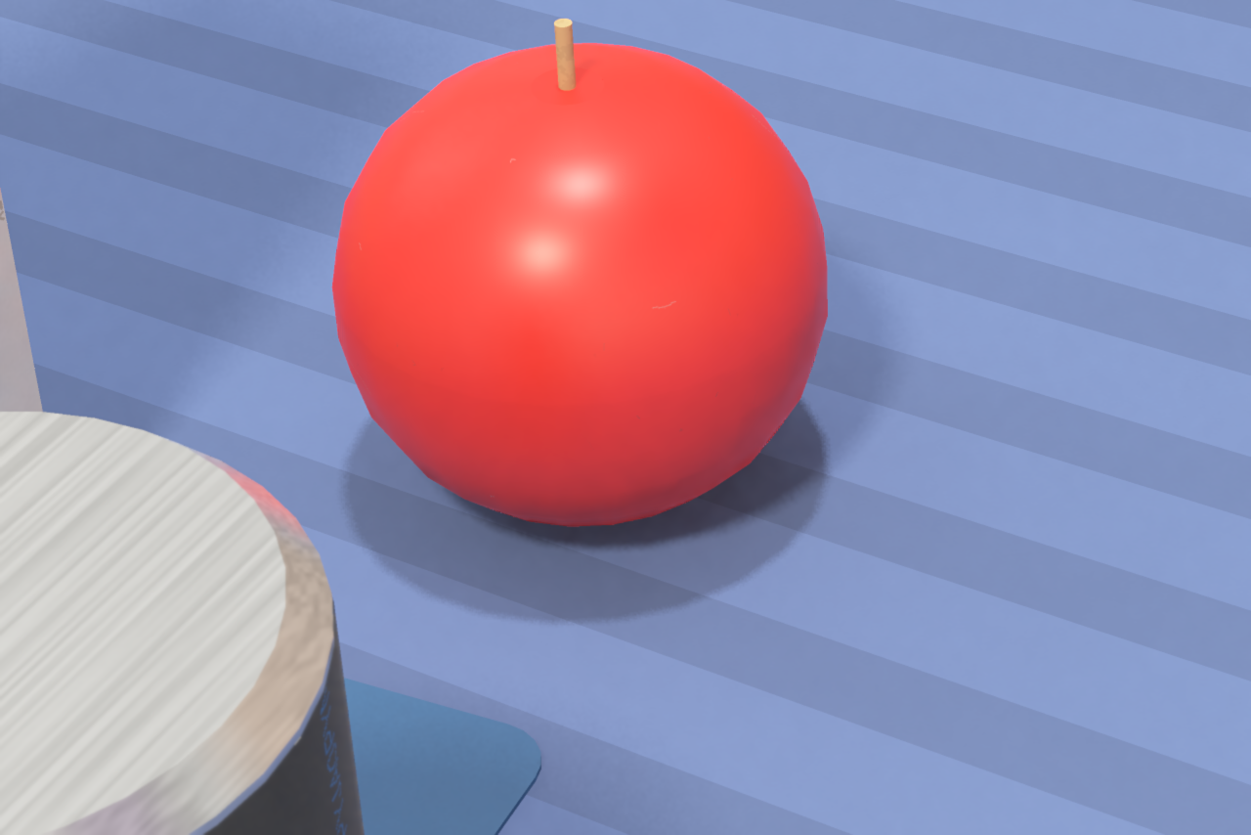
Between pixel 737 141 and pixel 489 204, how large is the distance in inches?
1.49

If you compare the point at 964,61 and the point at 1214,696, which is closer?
the point at 1214,696

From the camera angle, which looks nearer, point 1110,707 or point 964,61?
point 1110,707

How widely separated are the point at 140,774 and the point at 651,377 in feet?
0.58

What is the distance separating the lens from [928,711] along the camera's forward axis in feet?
1.49

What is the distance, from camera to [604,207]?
44.9 cm

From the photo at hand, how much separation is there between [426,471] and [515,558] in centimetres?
2.0

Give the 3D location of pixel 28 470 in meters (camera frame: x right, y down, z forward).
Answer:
(-0.059, 0.005, 0.322)

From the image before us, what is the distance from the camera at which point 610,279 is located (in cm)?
44.8

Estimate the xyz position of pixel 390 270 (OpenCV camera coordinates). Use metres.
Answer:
(-0.033, -0.021, 0.459)

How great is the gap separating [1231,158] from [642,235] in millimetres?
156

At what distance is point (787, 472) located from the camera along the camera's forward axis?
1.639ft

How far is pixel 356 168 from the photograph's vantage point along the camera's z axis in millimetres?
577

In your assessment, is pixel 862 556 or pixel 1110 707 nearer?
pixel 1110 707

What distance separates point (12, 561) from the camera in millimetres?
311

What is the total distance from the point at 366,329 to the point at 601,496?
4.1 cm

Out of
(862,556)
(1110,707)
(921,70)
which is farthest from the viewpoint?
(921,70)

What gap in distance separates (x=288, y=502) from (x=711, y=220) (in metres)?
0.09

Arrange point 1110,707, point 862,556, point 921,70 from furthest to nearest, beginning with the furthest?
point 921,70 → point 862,556 → point 1110,707

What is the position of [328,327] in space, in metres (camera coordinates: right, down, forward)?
(-0.049, -0.015, 0.538)

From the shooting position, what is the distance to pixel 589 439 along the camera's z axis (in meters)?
0.46

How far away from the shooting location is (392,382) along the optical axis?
1.523 feet

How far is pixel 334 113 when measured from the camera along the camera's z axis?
59.3cm
